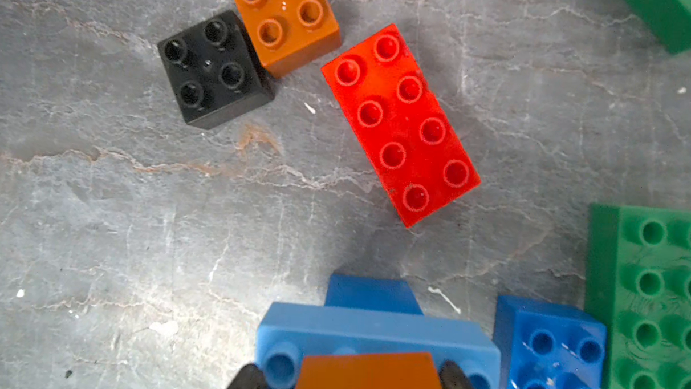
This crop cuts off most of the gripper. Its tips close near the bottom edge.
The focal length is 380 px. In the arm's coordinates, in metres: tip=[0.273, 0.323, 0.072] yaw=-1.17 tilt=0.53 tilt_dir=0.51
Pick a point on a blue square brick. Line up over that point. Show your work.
Blue square brick: at (551, 357)
Going straight down, the gripper lands at: (352, 381)
Error right in the picture: about 0.067 m
Error up in the picture: about -0.010 m (as if seen from straight overhead; perspective puts the point's pixel above the landing spot)
Picture right, in the arm's axes = (cos(yaw), sin(yaw)) = (cos(-1.17), sin(-1.17)) = (0.390, -0.921)
Picture up, in the arm's axes = (-sin(yaw), cos(yaw)) = (0.921, 0.390)
Move = error right * picture right + error up * picture up = 0.067 * (0.390, -0.921) + (-0.010) * (0.921, 0.390) = (0.017, -0.066) m
Goal = tip + move = (0.273, 0.323) + (0.017, -0.066) = (0.290, 0.257) m
Distance to move = sqrt(0.017^2 + (-0.066)^2) = 0.068 m
Lined up to begin with (within 0.02 m)? 0.068 >= 0.02, so no
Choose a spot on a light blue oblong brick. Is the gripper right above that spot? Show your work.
Light blue oblong brick: at (370, 331)
Going straight down, the gripper lands at: (352, 381)
Error right in the picture: about 0.004 m
Error up in the picture: about 0.008 m
Picture right, in the arm's axes = (cos(yaw), sin(yaw)) = (cos(-1.17), sin(-1.17)) = (0.390, -0.921)
Picture up, in the arm's axes = (-sin(yaw), cos(yaw)) = (0.921, 0.390)
Move = error right * picture right + error up * picture up = 0.004 * (0.390, -0.921) + 0.008 * (0.921, 0.390) = (0.009, -0.001) m
Goal = tip + move = (0.273, 0.323) + (0.009, -0.001) = (0.282, 0.322) m
Distance to move = sqrt(0.009^2 + (-0.001)^2) = 0.009 m
Lined up (within 0.02 m)? 0.009 < 0.02, so yes
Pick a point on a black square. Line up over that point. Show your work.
Black square: at (215, 68)
Going straight down, the gripper lands at: (352, 381)
Error right in the picture: about -0.055 m
Error up in the picture: about 0.085 m
Picture right, in the arm's axes = (cos(yaw), sin(yaw)) = (cos(-1.17), sin(-1.17)) = (0.390, -0.921)
Picture up, in the arm's axes = (-sin(yaw), cos(yaw)) = (0.921, 0.390)
Move = error right * picture right + error up * picture up = -0.055 * (0.390, -0.921) + 0.085 * (0.921, 0.390) = (0.057, 0.084) m
Goal = tip + move = (0.273, 0.323) + (0.057, 0.084) = (0.330, 0.407) m
Distance to move = sqrt(0.057^2 + 0.084^2) = 0.102 m
Lined up to begin with (within 0.02 m)? 0.102 >= 0.02, so no
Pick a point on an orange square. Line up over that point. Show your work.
Orange square: at (285, 11)
Going straight down, the gripper lands at: (352, 381)
Error right in the picture: about -0.028 m
Error up in the picture: about 0.105 m
Picture right, in the arm's axes = (cos(yaw), sin(yaw)) = (cos(-1.17), sin(-1.17)) = (0.390, -0.921)
Picture up, in the arm's axes = (-sin(yaw), cos(yaw)) = (0.921, 0.390)
Move = error right * picture right + error up * picture up = -0.028 * (0.390, -0.921) + 0.105 * (0.921, 0.390) = (0.086, 0.067) m
Goal = tip + move = (0.273, 0.323) + (0.086, 0.067) = (0.359, 0.390) m
Distance to move = sqrt(0.086^2 + 0.067^2) = 0.109 m
Lined up to begin with (within 0.02 m)? 0.109 >= 0.02, so no
